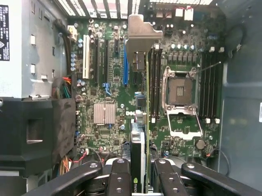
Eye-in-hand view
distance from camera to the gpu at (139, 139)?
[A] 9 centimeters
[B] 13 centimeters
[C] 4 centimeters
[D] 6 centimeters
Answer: [B] 13 centimeters
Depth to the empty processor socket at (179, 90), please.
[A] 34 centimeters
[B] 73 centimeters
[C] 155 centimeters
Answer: [A] 34 centimeters
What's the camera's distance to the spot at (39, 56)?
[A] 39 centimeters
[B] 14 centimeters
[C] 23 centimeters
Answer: [C] 23 centimeters
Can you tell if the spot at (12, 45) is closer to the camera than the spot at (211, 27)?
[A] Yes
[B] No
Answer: [A] Yes
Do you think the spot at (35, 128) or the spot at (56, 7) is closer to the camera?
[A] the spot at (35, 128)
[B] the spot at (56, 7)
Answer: [A] the spot at (35, 128)
